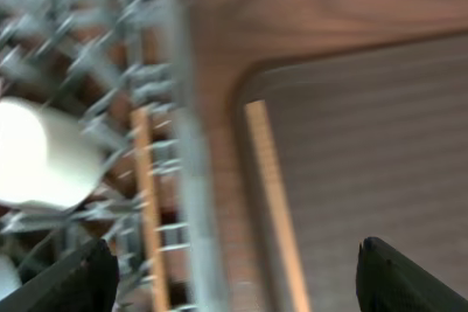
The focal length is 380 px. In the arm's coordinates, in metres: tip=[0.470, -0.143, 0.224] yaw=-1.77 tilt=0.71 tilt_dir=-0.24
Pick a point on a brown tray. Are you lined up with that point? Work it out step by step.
Brown tray: pixel (428, 164)
Spot straight below the gripper: (218, 235)
Gap right in the image ≈ 0.181 m
Gap up in the image ≈ 0.060 m
Image right, in the arm's axes = (cos(yaw), sin(yaw)) = (cos(-1.77), sin(-1.77)) = (-0.198, -0.980)
Image up, in the arm's axes = (-sin(yaw), cos(yaw)) = (0.980, -0.198)
Move = gap right × image right + gap up × image up = 0.181 × (-0.198, -0.980) + 0.060 × (0.980, -0.198) = (0.023, -0.189) m
Goal = tip + move = (0.470, -0.143) + (0.023, -0.189) = (0.493, -0.332) m
Distance to move = √(0.023² + (-0.189)²) = 0.190 m
Lined up (within 0.02 m)? 0.190 ≥ 0.02, so no
